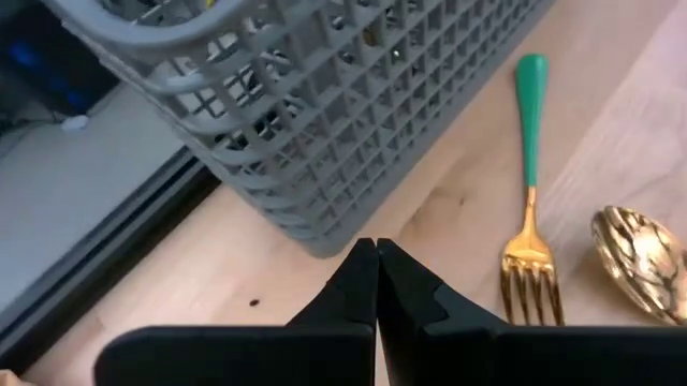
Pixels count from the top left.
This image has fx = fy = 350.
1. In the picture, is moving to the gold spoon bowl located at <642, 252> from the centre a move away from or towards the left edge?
away from
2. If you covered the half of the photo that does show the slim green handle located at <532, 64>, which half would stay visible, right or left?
left
